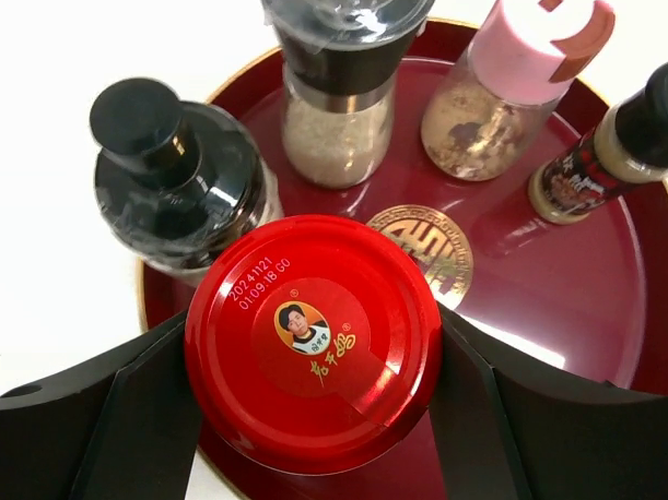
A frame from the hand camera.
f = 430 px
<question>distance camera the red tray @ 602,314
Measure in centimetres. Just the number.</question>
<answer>24.9</answer>
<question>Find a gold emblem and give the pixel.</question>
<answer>422,249</answer>
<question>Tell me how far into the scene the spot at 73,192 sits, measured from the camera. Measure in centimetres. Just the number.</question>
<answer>25.9</answer>
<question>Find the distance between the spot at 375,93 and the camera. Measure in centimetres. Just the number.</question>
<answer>17.6</answer>
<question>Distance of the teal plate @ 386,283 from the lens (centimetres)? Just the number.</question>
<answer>no teal plate visible</answer>
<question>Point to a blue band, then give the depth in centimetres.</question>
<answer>blue band not found</answer>
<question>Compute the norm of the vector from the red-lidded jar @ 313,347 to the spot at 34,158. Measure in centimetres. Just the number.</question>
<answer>25.3</answer>
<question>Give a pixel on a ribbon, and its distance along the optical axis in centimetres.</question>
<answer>not in frame</answer>
